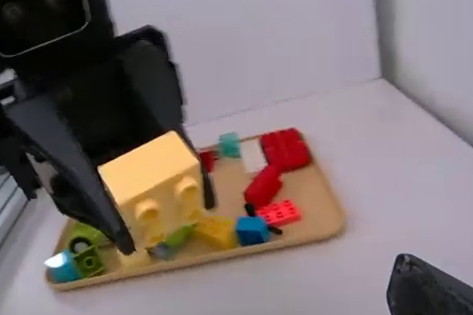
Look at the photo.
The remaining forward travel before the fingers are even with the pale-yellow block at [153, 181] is 5.3 cm.
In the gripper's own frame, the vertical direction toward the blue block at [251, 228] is down.
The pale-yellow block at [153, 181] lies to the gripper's left.
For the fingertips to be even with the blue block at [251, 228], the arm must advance 30.1 cm.
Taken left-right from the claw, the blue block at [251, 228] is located 7.4 cm right.
